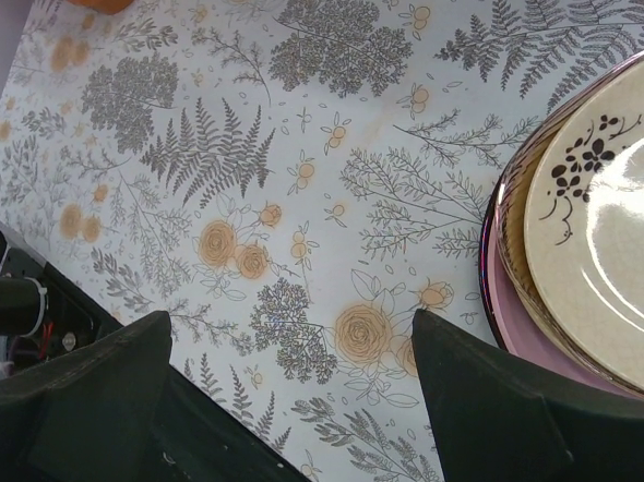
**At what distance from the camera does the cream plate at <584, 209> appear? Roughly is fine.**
20cm

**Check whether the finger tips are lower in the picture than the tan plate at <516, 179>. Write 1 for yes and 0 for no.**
1

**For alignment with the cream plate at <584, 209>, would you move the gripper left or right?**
Right

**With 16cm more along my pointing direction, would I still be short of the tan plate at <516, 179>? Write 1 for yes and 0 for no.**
0

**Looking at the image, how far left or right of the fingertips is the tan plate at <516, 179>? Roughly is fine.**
11cm to the right

